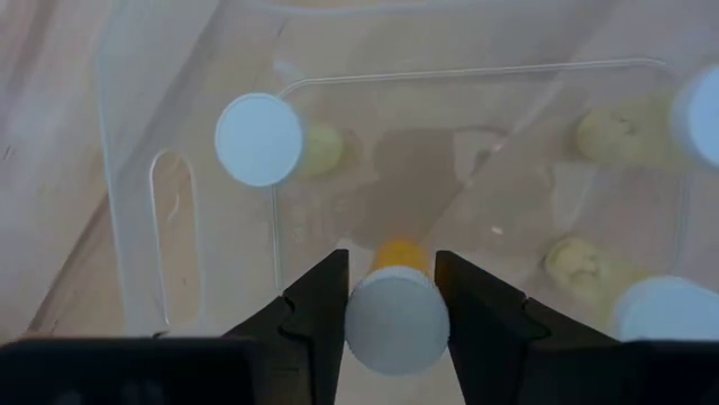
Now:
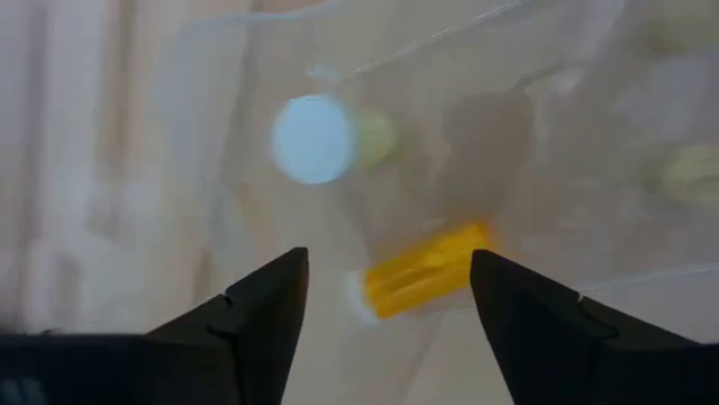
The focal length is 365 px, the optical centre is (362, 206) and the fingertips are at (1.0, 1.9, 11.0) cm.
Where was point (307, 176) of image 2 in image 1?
[247, 177]
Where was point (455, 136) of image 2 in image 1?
[386, 165]
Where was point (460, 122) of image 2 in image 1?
[396, 154]
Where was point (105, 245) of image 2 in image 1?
out of view
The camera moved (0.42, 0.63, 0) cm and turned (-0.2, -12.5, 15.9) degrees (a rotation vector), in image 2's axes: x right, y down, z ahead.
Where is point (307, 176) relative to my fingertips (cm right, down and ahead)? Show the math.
Match in image 1: (247, 177)
Lens distortion: small
With the camera's turn undone = (247, 177) rotated by (0.2, 12.5, -15.9) degrees = (326, 198)
Shift in y = 198 - 176 = 22 px
Pixels from centre = 198 - 206 = -8 px
Depth = (focal length * move down - pixels from centre * move ahead) / shift = (365 * 0.63 - (-8) * 0) / 22 = (229.95 - 0) / 22 = 229.95 / 22 = 10.5 cm
Right of the camera = (x - centre x) * depth / focal length = (307 - 362) * 10.5 / 365 = -1.6 cm
Down from the camera = (y - centre y) * depth / focal length = (176 - 206) * 10.5 / 365 = -0.9 cm
From the fingertips = (right, down, depth) - fingertips = (-1.6, -0.9, 10.5) - (1.0, 1.9, 11.0) = (-2.6, -2.8, -0.5) cm
Is that point where the fingertips would close? no
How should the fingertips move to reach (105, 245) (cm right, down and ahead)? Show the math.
Match in image 1: out of view, so can't triangulate
Depth ≈ 23.9 cm
Right of the camera ≈ -17.1 cm
Down from the camera ≈ 2.6 cm
From the fingertips = (right, down, depth) - fingertips = (-17.1, 2.6, 23.9) - (1.0, 1.9, 11.0) = (-18.1, 0.7, 12.9) cm
Is that point where the fingertips would close? no
